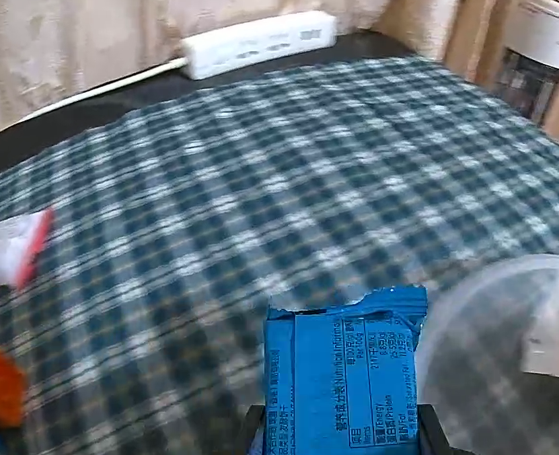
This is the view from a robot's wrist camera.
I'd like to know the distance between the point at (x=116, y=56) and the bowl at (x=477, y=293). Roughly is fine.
Just about 43 centimeters.
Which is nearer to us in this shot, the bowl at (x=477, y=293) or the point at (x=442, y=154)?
It looks like the bowl at (x=477, y=293) is nearer.
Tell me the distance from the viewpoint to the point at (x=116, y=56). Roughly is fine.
The camera is 41 centimeters from the point at (x=116, y=56).
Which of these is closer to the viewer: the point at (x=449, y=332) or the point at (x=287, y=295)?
The point at (x=449, y=332) is closer to the camera.
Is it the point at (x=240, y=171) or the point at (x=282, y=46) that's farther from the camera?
The point at (x=282, y=46) is deeper.
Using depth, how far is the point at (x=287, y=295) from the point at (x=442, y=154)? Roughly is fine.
~19 centimeters
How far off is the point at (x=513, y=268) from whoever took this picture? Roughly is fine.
Somewhere near 19 centimeters.
